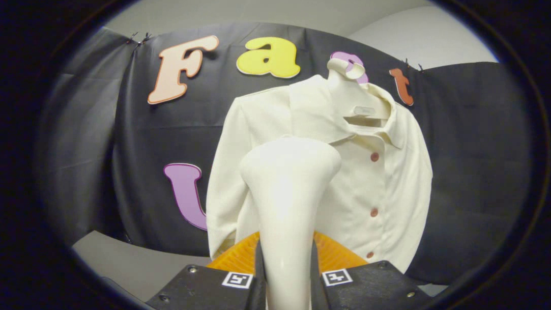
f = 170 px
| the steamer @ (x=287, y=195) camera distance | 117 millimeters |
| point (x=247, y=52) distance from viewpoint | 499 millimeters |
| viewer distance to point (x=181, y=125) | 462 millimeters |
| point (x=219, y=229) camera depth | 166 millimeters |
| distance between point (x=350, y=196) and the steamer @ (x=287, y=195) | 121 millimeters |
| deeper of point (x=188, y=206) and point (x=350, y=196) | point (x=188, y=206) |
